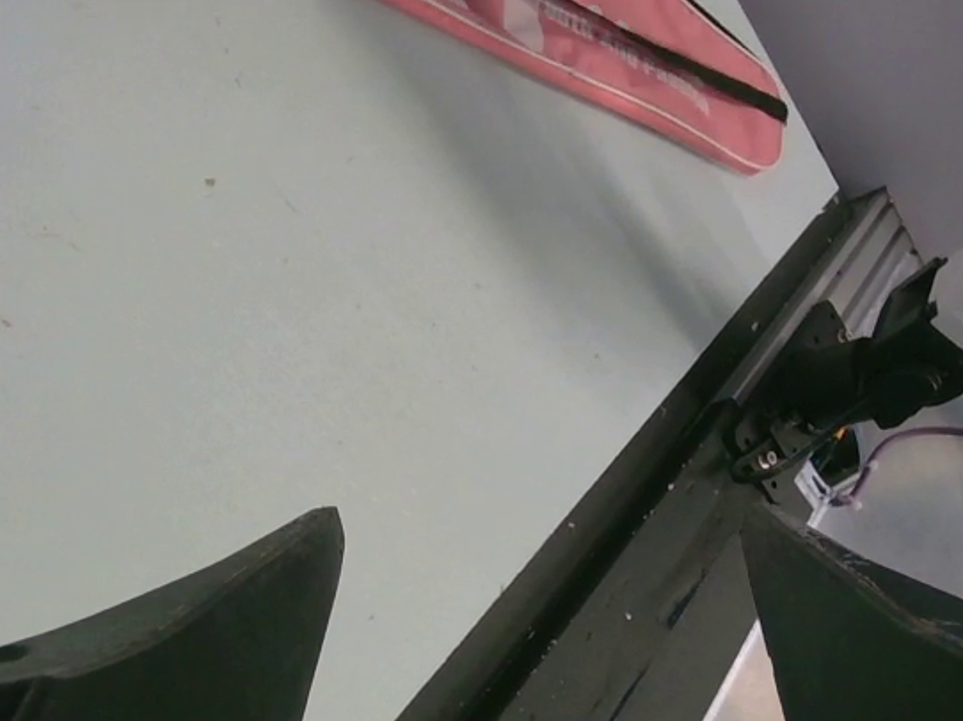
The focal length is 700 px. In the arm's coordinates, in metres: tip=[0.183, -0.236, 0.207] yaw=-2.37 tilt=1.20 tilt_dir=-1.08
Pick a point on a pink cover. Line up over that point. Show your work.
Pink cover: pixel (544, 34)
Going straight down, the gripper lands at: (281, 547)
Gap right in the picture ≈ 0.135 m
Gap up in the picture ≈ 0.334 m
Picture right, in the arm's axes = (cos(yaw), sin(yaw)) = (cos(-2.37), sin(-2.37)) = (-0.717, -0.697)
Picture up, in the arm's axes = (-sin(yaw), cos(yaw)) = (0.697, -0.717)
Move = gap right × picture right + gap up × picture up = 0.135 × (-0.717, -0.697) + 0.334 × (0.697, -0.717) = (0.136, -0.334) m
New position = tip + move = (0.183, -0.236) + (0.136, -0.334) = (0.319, -0.570) m
Length of the move = √(0.136² + (-0.334)²) = 0.361 m
Lined up to begin with (within 0.02 m)? 0.361 ≥ 0.02, so no
